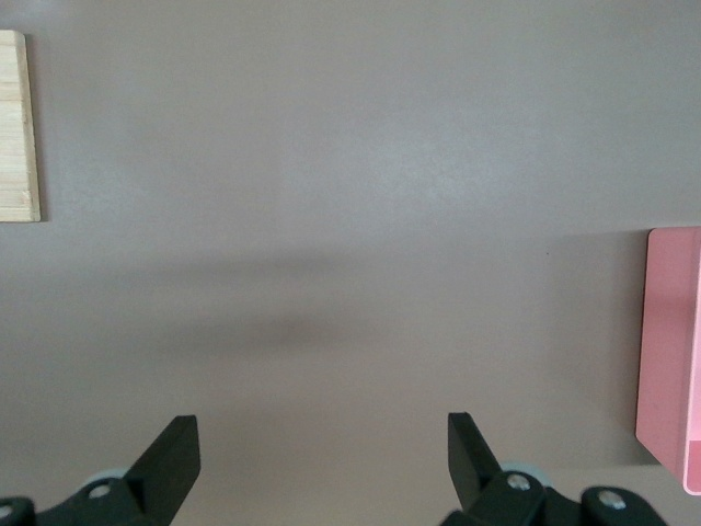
the surface at 233,320 to the surface at 319,492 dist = 279mm
dist the surface at 644,363 to the surface at 621,447 = 130mm
depth reading for the surface at 621,447 = 594mm
depth reading for the surface at 644,363 = 566mm
depth to the surface at 319,492 = 608mm
